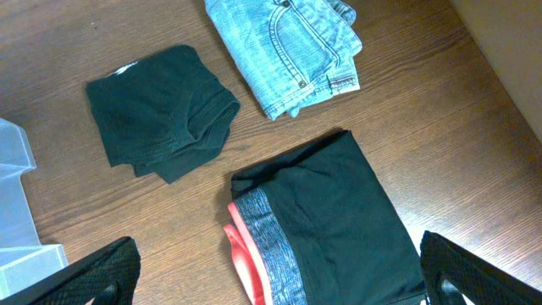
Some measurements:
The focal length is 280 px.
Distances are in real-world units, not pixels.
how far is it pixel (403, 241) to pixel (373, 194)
around 0.067 m
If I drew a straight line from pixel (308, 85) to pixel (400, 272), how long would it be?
around 0.251 m
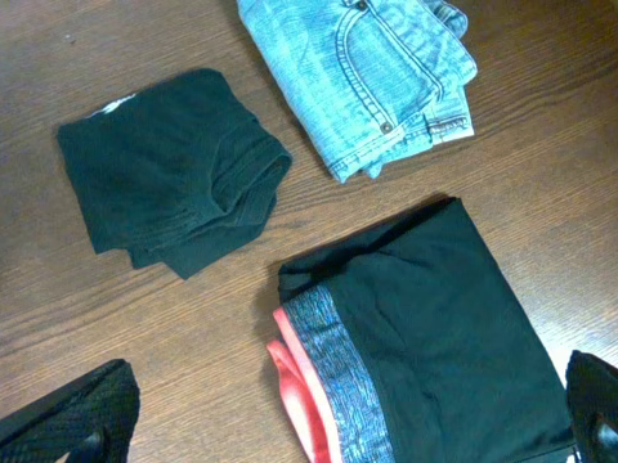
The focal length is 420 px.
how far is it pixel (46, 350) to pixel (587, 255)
around 0.469 m
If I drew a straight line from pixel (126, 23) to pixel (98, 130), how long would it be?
around 0.125 m
